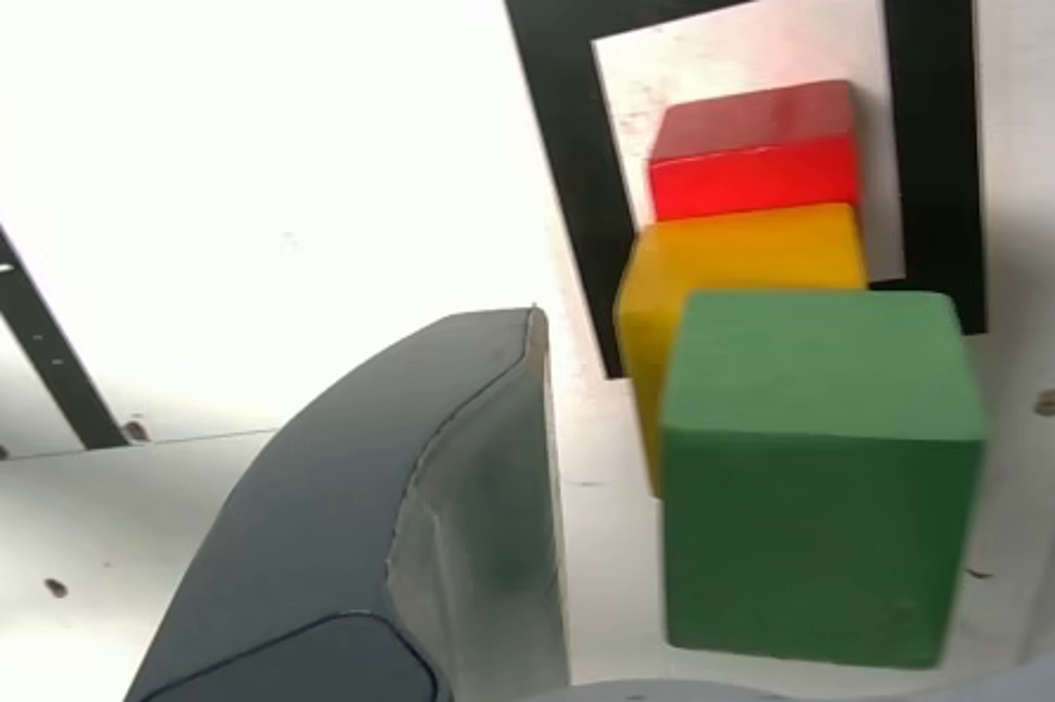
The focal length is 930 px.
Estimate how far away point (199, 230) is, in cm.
26.0
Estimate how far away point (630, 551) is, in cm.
28.9
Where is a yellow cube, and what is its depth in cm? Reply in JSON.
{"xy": [788, 249], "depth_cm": 16.3}
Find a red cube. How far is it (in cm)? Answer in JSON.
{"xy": [777, 147], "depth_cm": 17.3}
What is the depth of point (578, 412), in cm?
26.5
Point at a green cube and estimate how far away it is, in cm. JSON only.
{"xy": [772, 514], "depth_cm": 11.7}
